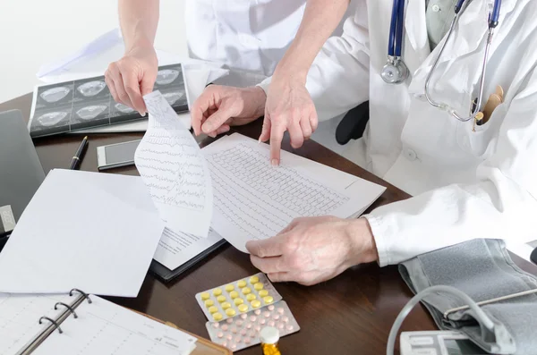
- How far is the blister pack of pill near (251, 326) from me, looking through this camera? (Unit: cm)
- 98.0 centimeters.
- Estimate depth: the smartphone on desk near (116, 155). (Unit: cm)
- 126.6 centimeters.
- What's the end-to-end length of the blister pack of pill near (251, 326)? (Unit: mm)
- 101 millimeters.
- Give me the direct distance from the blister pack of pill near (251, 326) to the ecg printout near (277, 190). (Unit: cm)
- 24.9 centimeters.
